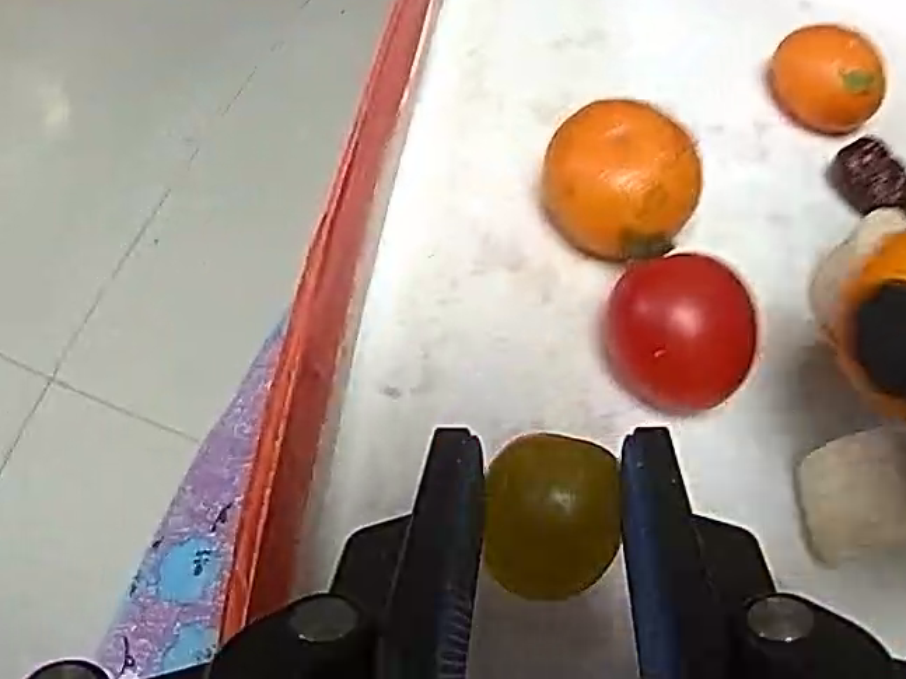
Pushing the red tomato at (679, 317) from its right side in the image, would it travel toward the middle or the edge of the photo?
the middle
Tapping the red tomato at (679, 317) on its left edge sends it which way, toward the centre or away from the centre of the image?
away from the centre
